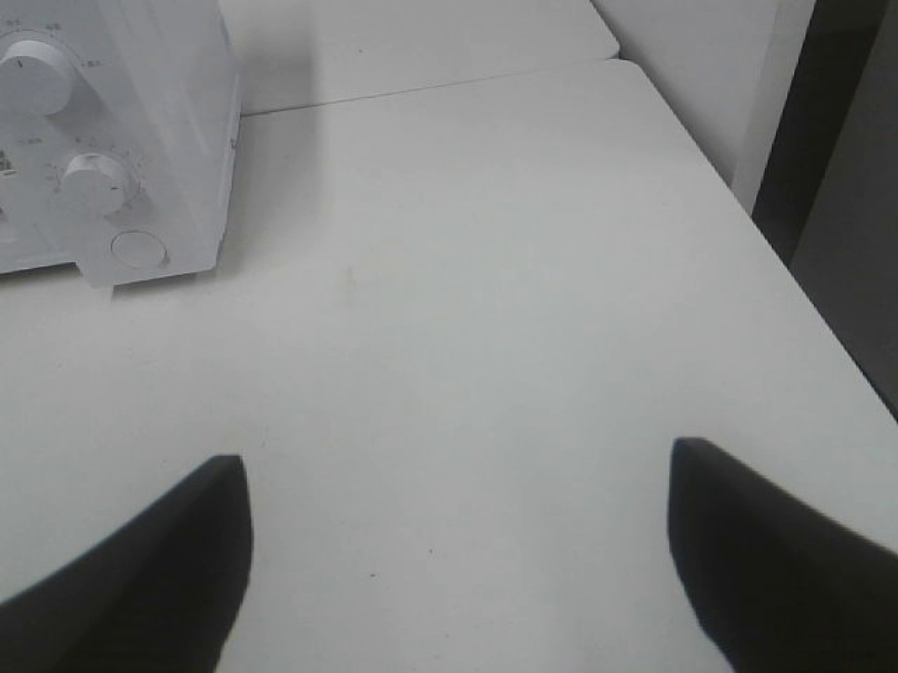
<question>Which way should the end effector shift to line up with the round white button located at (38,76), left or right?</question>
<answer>left</answer>
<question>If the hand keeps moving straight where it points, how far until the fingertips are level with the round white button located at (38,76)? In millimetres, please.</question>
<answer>~313 mm</answer>
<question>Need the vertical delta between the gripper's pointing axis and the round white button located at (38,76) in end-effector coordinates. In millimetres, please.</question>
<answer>54 mm up</answer>
